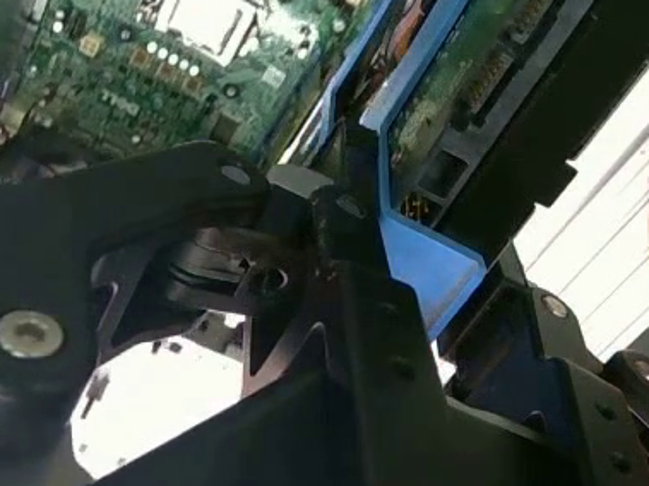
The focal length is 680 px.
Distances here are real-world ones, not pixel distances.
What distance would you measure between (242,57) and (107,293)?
1.231 ft

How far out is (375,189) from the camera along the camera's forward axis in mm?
130

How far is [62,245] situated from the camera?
0.280 feet

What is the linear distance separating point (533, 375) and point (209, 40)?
37.8 cm

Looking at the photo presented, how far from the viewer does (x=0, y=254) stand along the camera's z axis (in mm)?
80

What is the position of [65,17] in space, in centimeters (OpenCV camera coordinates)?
(-16.4, -14.4, 43.9)

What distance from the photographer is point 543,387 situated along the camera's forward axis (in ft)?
0.341

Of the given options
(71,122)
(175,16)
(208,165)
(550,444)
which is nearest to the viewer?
(550,444)

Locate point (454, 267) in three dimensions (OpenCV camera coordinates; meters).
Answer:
(0.024, 0.005, 0.125)

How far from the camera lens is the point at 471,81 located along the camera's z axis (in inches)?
4.73

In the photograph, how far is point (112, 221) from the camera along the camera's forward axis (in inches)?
3.65

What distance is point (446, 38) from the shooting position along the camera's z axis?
0.141 m

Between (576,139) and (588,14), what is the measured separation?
22 millimetres

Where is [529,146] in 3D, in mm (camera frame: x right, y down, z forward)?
(37, -17, 120)

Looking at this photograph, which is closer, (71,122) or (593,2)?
(593,2)

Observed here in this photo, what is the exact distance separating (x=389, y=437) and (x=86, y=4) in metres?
0.429

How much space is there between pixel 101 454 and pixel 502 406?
0.664m

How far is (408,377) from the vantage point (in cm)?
8.3

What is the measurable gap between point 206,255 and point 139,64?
1.233 ft

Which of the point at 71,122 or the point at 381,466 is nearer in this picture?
the point at 381,466

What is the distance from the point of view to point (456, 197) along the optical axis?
0.128 metres

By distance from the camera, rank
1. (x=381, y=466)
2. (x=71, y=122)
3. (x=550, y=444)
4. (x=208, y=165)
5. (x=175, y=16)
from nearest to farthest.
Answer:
(x=381, y=466)
(x=550, y=444)
(x=208, y=165)
(x=175, y=16)
(x=71, y=122)

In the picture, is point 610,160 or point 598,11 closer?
point 598,11
